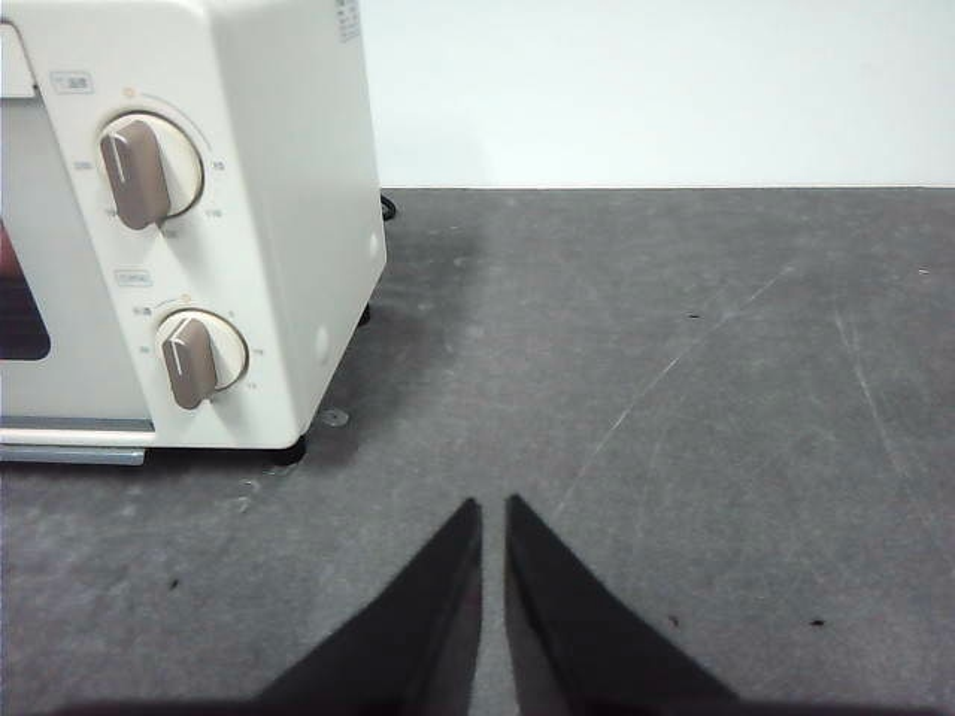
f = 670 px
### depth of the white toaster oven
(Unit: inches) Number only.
9.8

